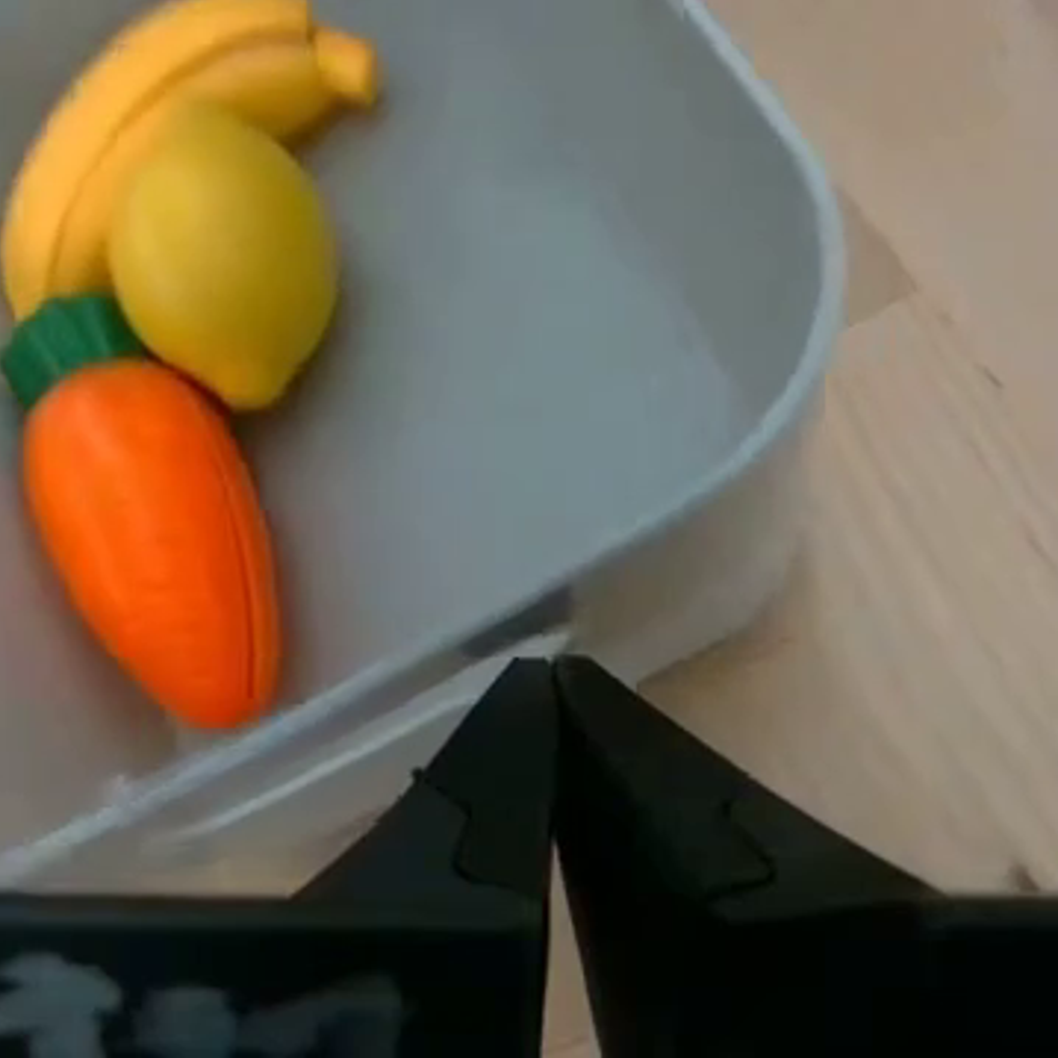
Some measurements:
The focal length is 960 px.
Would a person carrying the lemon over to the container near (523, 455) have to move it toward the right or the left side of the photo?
right
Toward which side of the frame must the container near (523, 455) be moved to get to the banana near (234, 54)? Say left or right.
left
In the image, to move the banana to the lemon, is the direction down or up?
down
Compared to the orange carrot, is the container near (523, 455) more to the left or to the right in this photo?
right
